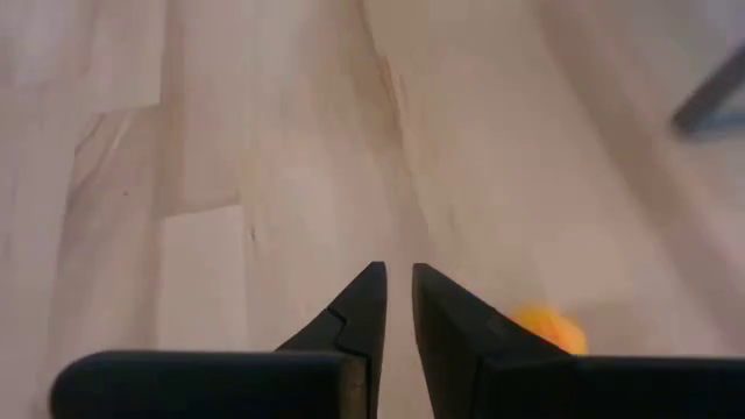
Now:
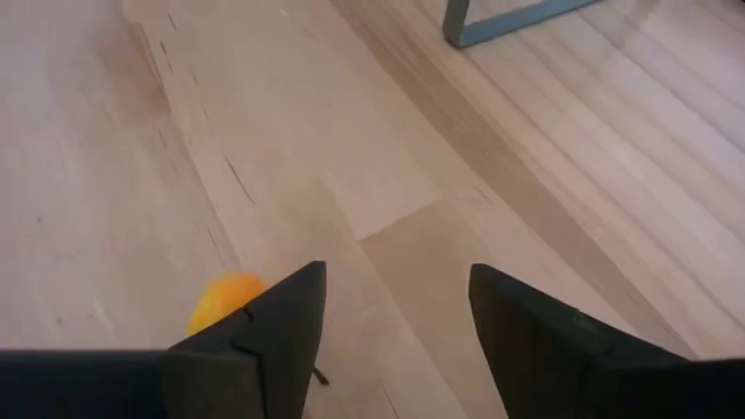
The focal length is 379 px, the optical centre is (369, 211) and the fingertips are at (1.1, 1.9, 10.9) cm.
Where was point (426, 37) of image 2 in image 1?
[654, 125]
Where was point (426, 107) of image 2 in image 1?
[641, 198]
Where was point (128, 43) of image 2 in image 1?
[372, 65]
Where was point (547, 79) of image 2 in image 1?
out of view
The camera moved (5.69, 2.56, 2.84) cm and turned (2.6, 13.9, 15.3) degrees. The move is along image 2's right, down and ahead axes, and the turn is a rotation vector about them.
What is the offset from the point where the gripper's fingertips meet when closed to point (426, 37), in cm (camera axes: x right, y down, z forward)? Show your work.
Match in image 1: (654, 125)
Lens distortion: small
With the camera's turn undone = (654, 125) rotated by (-2.6, -13.9, -15.3) degrees = (504, 101)
Shift in x = 504 - 426 = 78 px
Pixels from centre = 504 - 369 = 135 px
Depth = (focal length · move right - pixels from centre · move ahead) / shift = (379 · 5.69 - 135 · 2.84) / 78 = (2156.51 - 383.4) / 78 = 1773.11 / 78 = 22.7 cm
Right of the camera = (x - centre x) · depth / focal length = (426 - 369) · 22.7 / 379 = 3.4 cm
Down from the camera = (y - centre y) · depth / focal length = (37 - 211) · 22.7 / 379 = -10.4 cm
From the fingertips = (right, down, depth) - fingertips = (3.4, -10.4, 22.7) - (1.1, 1.9, 10.9) = (2.3, -12.3, 11.8) cm
If I closed now, would that point be between the fingertips? no
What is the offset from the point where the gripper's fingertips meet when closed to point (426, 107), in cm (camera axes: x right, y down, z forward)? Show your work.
Match in image 1: (641, 198)
Lens distortion: small
With the camera's turn undone = (641, 198) rotated by (-2.6, -13.9, -15.3) degrees = (512, 165)
Shift in x = 512 - 426 = 86 px
Pixels from centre = 512 - 369 = 143 px
Depth = (focal length · move right - pixels from centre · move ahead) / shift = (379 · 5.69 - 143 · 2.84) / 86 = (2156.51 - 406.12) / 86 = 1750.39 / 86 = 20.4 cm
Right of the camera = (x - centre x) · depth / focal length = (426 - 369) · 20.4 / 379 = 3.1 cm
Down from the camera = (y - centre y) · depth / focal length = (107 - 211) · 20.4 / 379 = -5.6 cm
From the fingertips = (right, down, depth) - fingertips = (3.1, -5.6, 20.4) - (1.1, 1.9, 10.9) = (2.0, -7.5, 9.5) cm
If I closed now, would that point be between the fingertips? no
